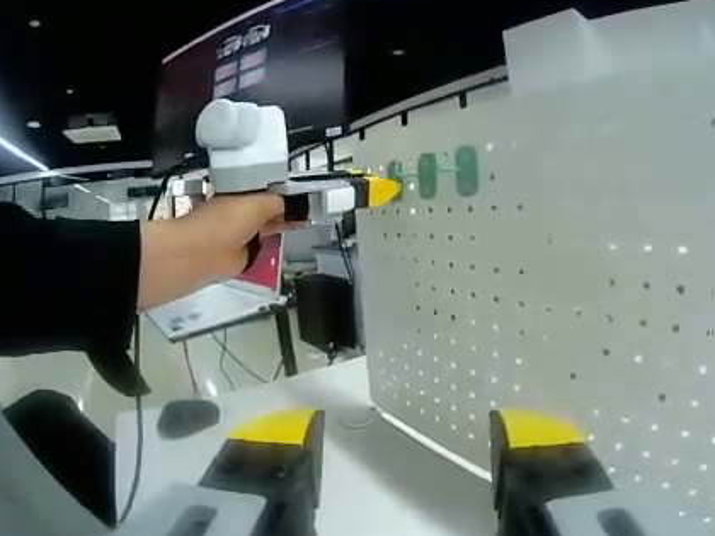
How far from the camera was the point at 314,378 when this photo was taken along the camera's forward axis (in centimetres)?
61.6

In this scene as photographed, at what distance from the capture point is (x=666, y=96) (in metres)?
0.139

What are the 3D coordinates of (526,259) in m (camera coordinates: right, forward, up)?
(0.130, 0.257, 0.005)

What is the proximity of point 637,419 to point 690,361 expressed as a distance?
0.199ft

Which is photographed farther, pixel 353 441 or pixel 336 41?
pixel 336 41

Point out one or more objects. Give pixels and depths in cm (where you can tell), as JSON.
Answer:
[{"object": "large dark screen", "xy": [252, 65], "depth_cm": 65.3}, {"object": "dark sleeve", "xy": [4, 278]}, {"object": "pegboard", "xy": [652, 250], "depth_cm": 17.0}]

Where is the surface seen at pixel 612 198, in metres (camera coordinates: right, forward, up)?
(0.165, 0.189, 0.044)

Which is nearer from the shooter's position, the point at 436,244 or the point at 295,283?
the point at 436,244

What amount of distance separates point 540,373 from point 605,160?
0.172 m

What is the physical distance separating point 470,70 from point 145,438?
3.988m

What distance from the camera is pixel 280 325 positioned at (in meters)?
0.888

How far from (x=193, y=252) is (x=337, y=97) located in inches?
17.20

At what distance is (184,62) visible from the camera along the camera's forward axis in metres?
0.750

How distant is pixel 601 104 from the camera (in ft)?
0.591

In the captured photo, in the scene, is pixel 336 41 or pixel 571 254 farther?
pixel 336 41

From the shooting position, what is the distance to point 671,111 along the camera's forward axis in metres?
0.139

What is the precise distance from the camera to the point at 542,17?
2.082 metres

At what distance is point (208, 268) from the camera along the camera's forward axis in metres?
0.275
